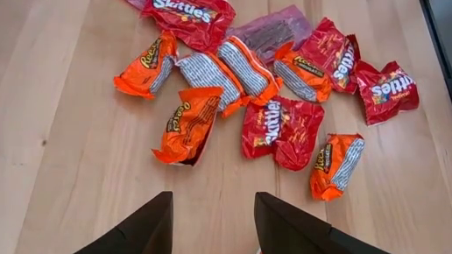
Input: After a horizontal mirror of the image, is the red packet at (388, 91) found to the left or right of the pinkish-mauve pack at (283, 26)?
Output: left
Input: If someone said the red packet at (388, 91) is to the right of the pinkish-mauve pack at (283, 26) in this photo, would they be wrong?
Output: no
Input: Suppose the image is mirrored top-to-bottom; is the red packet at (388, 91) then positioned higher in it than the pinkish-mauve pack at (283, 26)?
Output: yes
